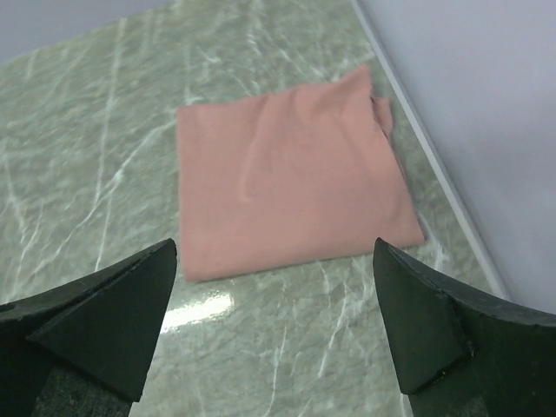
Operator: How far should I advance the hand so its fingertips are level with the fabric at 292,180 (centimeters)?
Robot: The fabric at 292,180 is 18.2 centimeters ahead.
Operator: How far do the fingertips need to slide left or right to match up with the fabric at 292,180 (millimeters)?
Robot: 12 millimeters right.
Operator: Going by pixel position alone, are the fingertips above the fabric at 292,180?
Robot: No.
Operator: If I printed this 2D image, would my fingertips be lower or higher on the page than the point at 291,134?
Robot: In the 2D image, the fingertips appear lower than the point at 291,134.
